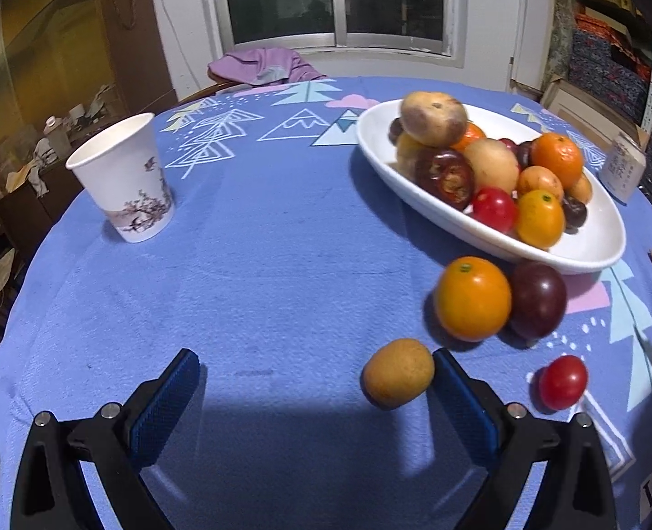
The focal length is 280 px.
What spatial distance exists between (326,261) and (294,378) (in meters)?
0.070

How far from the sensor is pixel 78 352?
0.116m

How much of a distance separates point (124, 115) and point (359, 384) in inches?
45.20

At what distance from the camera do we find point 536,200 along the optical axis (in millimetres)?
130

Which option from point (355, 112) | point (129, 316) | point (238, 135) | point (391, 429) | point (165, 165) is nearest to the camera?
point (391, 429)

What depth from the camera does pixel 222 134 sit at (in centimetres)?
30.0

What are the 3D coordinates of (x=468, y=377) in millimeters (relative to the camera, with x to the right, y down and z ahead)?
(51, 39, 84)

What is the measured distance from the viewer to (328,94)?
1.202 feet

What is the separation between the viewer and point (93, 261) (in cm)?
16.8

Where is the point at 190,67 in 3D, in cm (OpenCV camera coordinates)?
(-61.3, -92.9, 94.5)

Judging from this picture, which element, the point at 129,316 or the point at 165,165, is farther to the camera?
the point at 165,165

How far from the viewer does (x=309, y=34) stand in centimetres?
100.4

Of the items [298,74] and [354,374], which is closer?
[354,374]

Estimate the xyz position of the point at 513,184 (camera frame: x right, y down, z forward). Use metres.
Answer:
(0.128, -0.055, 0.154)

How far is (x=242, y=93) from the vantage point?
41.5 cm

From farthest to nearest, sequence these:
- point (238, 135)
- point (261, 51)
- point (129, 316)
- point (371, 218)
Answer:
point (261, 51)
point (238, 135)
point (371, 218)
point (129, 316)

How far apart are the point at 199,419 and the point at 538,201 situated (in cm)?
21.5

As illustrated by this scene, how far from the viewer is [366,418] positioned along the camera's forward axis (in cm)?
10.4

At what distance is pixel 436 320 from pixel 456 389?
0.172ft

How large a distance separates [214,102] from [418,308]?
46.9 centimetres

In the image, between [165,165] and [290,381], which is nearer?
[290,381]

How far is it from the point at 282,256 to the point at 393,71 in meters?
1.309

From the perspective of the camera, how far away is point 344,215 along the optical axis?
18.6cm
